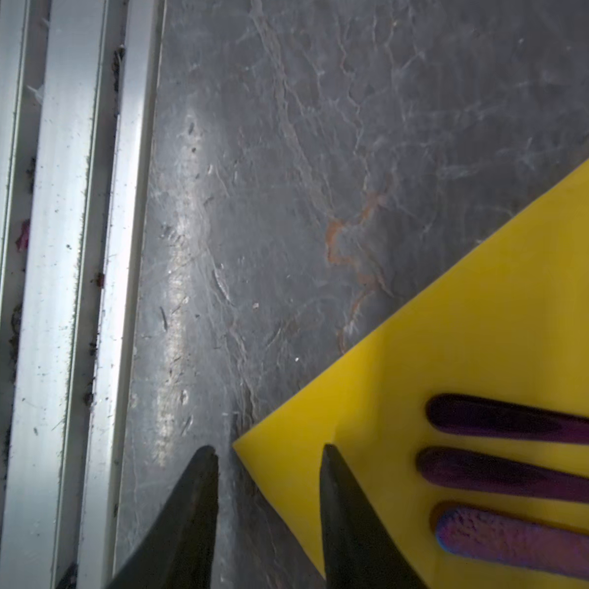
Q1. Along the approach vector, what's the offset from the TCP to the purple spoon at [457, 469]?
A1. 0.7 centimeters

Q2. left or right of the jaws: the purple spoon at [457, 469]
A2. right

